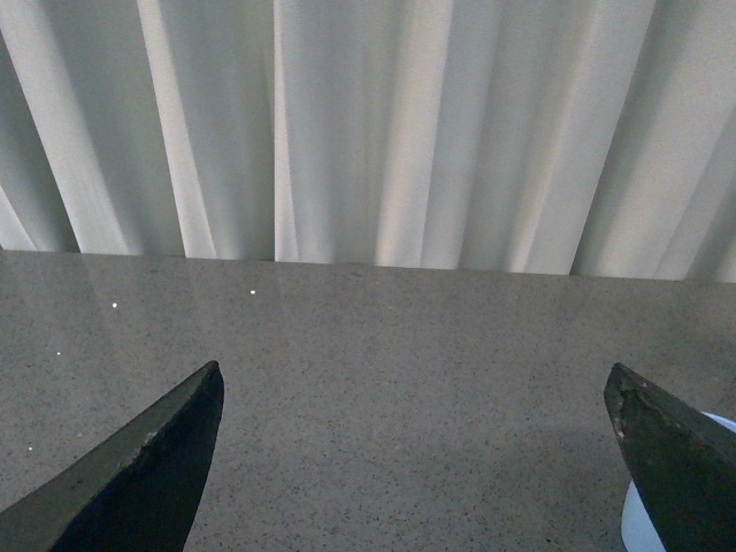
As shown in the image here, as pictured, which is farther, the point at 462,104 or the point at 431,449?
the point at 462,104

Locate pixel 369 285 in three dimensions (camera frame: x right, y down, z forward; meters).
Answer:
(0.003, 0.004, 0.635)

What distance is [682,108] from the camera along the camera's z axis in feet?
1.74

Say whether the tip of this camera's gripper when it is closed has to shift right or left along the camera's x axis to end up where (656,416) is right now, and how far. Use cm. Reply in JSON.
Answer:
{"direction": "right", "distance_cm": 4.4}

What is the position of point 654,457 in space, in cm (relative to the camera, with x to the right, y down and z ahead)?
(5.3, 3.2, 8.4)

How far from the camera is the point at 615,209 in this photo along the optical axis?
622 mm

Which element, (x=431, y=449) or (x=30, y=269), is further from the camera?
(x=30, y=269)

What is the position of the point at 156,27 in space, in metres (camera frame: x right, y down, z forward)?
(-0.226, -0.274, 0.488)

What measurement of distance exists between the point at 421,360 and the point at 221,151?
371 millimetres

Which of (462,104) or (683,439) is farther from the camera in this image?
(462,104)

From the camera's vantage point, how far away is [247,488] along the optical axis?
14.34 inches

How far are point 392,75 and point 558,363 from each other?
1.270 feet

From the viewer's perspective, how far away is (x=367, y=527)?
0.34 m

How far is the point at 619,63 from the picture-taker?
50.1 centimetres

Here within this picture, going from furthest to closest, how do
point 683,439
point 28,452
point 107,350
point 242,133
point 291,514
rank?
point 242,133
point 107,350
point 28,452
point 291,514
point 683,439

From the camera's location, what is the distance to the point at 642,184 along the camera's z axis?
590mm

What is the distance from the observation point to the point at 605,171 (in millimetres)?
600

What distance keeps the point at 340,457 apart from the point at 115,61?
533mm

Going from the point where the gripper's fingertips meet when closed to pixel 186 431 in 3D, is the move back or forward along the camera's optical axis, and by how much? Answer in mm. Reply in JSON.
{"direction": "back", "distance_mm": 20}

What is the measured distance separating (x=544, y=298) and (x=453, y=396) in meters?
0.24

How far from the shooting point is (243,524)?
0.34m

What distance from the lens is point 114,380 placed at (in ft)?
1.52

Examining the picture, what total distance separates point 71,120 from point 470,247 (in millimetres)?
551

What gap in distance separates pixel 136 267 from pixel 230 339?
244 mm

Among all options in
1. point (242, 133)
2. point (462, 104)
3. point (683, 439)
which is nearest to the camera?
point (683, 439)

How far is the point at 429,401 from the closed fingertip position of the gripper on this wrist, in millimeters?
365

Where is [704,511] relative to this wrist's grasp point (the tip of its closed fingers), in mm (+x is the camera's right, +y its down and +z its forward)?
(46, 16, -28)
